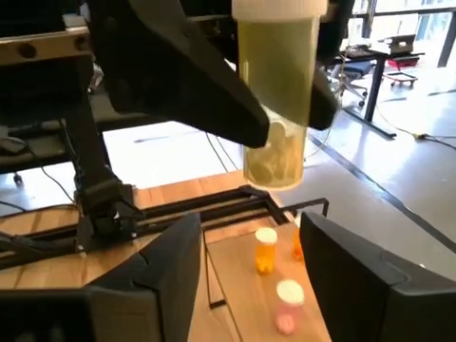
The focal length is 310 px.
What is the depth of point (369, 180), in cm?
233.9
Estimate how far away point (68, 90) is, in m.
0.124
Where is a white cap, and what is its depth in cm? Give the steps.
Pixel: (291, 294)
Edge pixels: (277, 292), (303, 292)
Span in the image = 303 − 277 = 26 px
Physical span ≈ 2.6 cm
Depth = focal length × physical span ÷ span in the image = 310 × 2.6 ÷ 26 = 31.0 cm
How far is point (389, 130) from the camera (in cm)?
300.3
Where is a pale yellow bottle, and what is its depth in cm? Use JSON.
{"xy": [278, 23], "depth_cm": 7.9}
